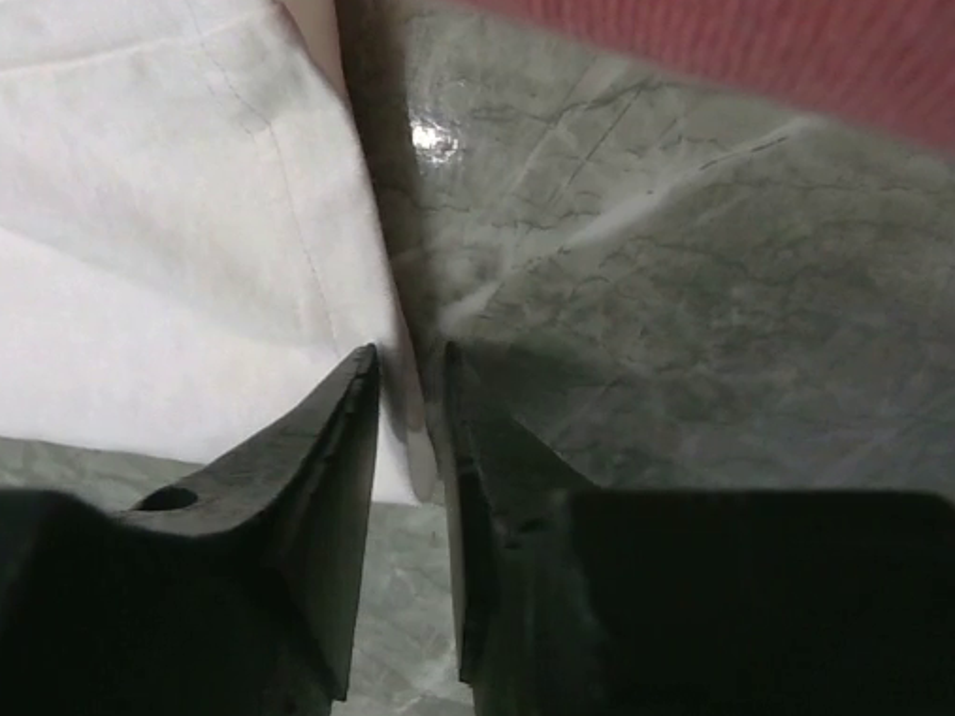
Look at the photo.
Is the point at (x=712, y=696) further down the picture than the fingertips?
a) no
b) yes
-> b
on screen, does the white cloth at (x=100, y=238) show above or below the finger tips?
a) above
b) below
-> a
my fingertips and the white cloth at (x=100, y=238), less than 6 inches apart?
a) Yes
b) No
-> a
